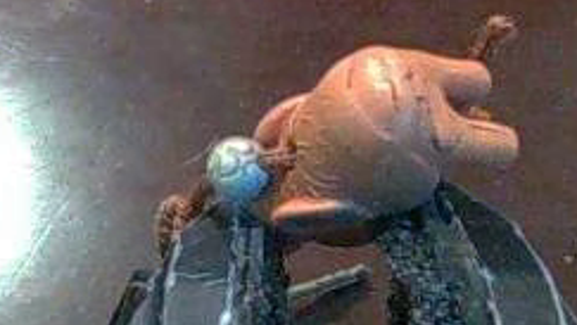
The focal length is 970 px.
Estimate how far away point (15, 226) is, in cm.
17.9
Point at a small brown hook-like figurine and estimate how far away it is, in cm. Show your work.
Location: (359, 148)
Edge pixels: (313, 88), (378, 218)
Apparent span = √((378 - 313)² + (218 - 88)²) = 145 px
Actual span ≈ 1.4 cm
Depth = focal length × actual span / apparent span = 970 × 1.4 / 145 = 9.4 cm
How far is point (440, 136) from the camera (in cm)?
8.8
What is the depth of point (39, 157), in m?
0.187
